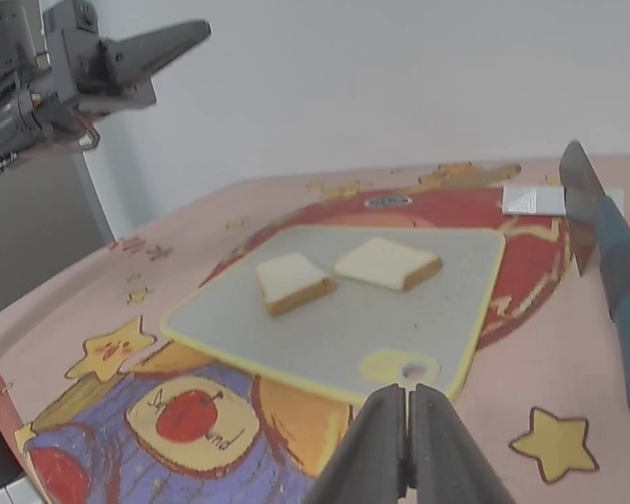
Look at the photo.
Distance of the cutting board at column 344, row 347 relative to the surface at column 514, row 439 (centimetres)?
Somewhere around 11.6 cm.

I'd like the distance from the camera to the surface at column 170, row 49. I need it in centimetres.
23.3 cm from the camera.

Which is farther out, the cutting board at column 344, row 347 or the knife at column 622, row 285?
The cutting board, it's more distant.

What is the distance between the knife at column 622, row 285 and the surface at column 563, row 73, measured point to point (centimetres)?
Best guess: 43.4 cm.

How far into the scene is the surface at column 466, row 402, counting from the camera (centimetres)?
Around 15.7 cm.

Would you say the surface at column 514, row 439 sits under 24 cm away from the camera? Answer yes or no.
Yes

What's nearer the camera in this picture, the surface at column 567, row 375 or the surface at column 397, row 332?
It looks like the surface at column 567, row 375 is nearer.

Which is nearer in depth, the surface at column 563, row 73 or the surface at column 552, row 308?
I'd say the surface at column 552, row 308.

